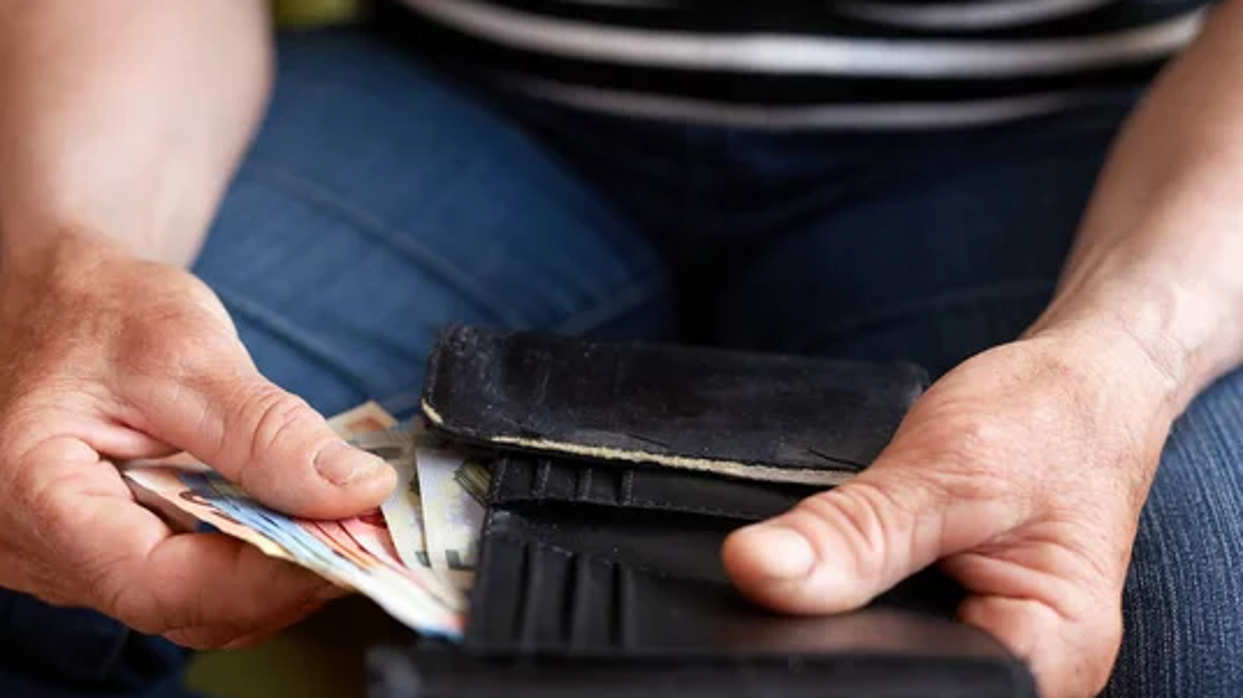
**Find the distance between the spot at pixel [752, 576] and the banknote seen at [304, 536]. Report lengths in inches. Number only.**
4.5

**Tell me the distance from the viewpoint to the spot at pixel [717, 441]. Report lengths in inches. Number only.**
23.9

**Estimate the distance between the camera and the black leather wallet. Report lengths in inches. Number only.**
22.1

**I want to know how far the banknote seen at [304, 536] is from the camera. Report lengths in inches. Number only.**
22.8

